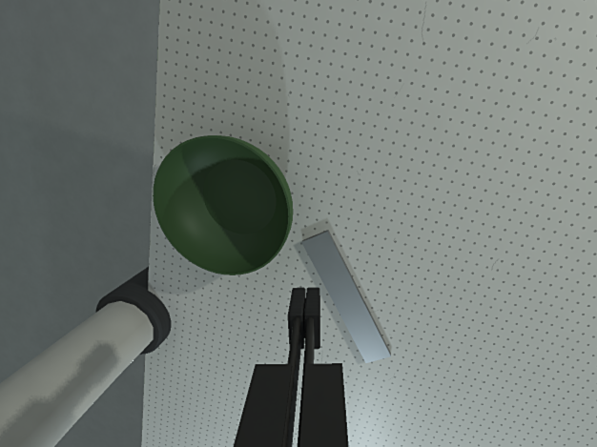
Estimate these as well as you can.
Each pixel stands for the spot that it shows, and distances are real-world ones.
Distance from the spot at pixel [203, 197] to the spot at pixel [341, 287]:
174 millimetres
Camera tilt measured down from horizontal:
66°
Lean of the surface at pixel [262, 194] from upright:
90°
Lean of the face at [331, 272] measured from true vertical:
90°
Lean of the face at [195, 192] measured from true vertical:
54°
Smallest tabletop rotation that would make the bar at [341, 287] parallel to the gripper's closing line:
64°
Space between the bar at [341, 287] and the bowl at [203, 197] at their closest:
24 millimetres
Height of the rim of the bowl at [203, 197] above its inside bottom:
43 millimetres
